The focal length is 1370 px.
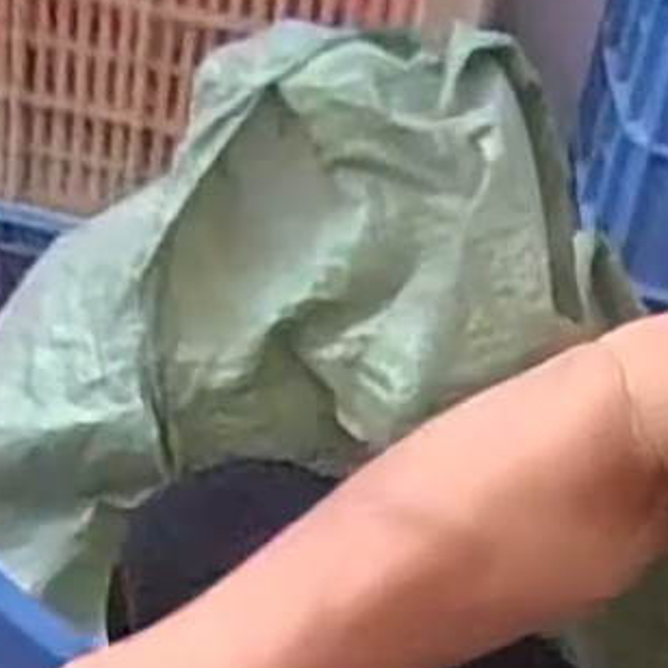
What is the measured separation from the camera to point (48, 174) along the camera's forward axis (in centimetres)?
120.7

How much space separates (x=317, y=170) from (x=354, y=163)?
1.4 cm

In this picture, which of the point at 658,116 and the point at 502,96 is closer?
the point at 502,96

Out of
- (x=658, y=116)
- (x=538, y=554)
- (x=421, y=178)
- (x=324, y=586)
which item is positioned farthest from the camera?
(x=658, y=116)

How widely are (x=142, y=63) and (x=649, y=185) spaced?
43.9cm

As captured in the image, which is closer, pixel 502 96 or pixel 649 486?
pixel 649 486

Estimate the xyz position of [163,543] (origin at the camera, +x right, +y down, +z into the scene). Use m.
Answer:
(-0.071, 0.087, 0.564)

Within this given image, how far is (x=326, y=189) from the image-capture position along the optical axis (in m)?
0.547

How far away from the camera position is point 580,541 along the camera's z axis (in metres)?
0.407

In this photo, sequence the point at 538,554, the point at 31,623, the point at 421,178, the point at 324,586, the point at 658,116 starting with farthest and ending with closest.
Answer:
the point at 658,116 > the point at 421,178 > the point at 31,623 > the point at 538,554 > the point at 324,586

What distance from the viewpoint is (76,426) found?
0.610 m

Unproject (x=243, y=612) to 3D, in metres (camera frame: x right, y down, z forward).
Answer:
(-0.023, 0.071, 0.347)

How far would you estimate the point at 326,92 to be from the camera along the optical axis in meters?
0.536

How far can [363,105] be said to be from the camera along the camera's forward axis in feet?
1.743

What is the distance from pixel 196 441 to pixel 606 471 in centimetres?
21.5

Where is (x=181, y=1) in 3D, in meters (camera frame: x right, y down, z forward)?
(-0.121, -0.259, 1.092)

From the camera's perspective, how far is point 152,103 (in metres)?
1.135

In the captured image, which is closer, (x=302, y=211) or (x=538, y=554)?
(x=538, y=554)

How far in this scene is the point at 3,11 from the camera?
1116 mm

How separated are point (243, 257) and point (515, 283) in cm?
12.7

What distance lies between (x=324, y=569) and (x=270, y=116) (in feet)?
0.770

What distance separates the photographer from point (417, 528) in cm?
37.1

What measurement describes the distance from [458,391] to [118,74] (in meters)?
0.700
